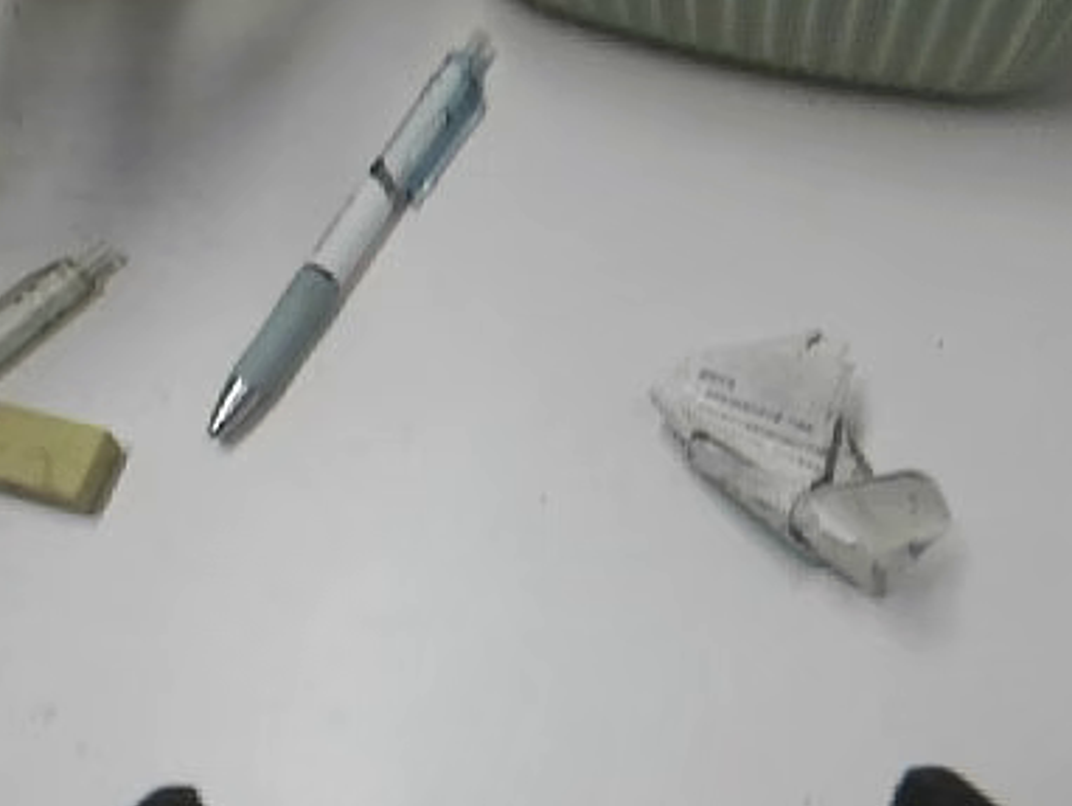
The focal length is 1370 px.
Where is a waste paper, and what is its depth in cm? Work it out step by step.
Pixel: (804, 456)
Opposite edges: (726, 348), (889, 584)
Size in pixels = √((889 − 726)² + (584 − 348)²) = 287 px
Physical size ≈ 7.3 cm
Distance from the camera = focal length × physical size / size in pixels = 1370 × 7.3 / 287 = 34.8 cm
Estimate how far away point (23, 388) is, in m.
0.366
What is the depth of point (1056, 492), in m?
0.345
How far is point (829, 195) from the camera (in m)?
0.381
